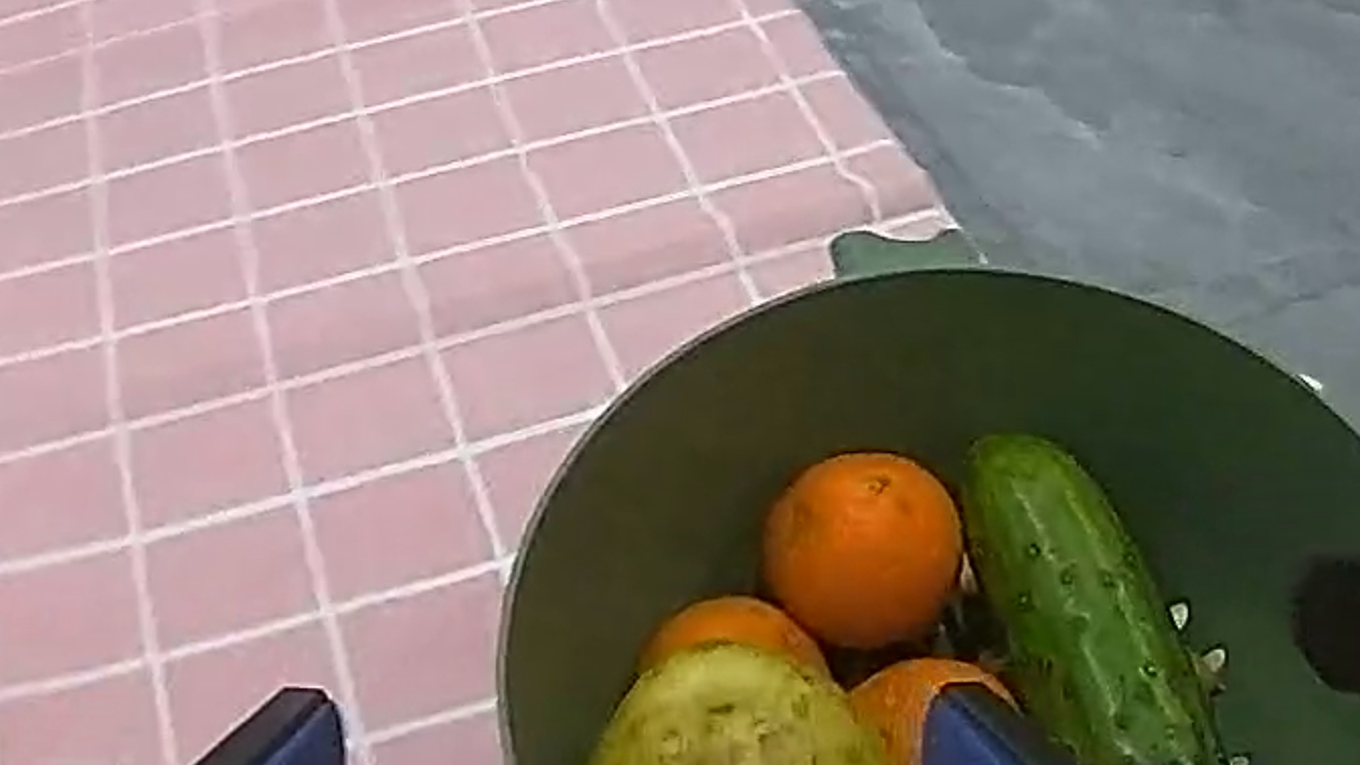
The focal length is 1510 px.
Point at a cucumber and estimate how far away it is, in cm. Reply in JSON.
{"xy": [1101, 672], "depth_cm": 29.1}
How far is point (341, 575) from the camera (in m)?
0.38
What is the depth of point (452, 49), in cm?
52.1
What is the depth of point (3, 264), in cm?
45.7
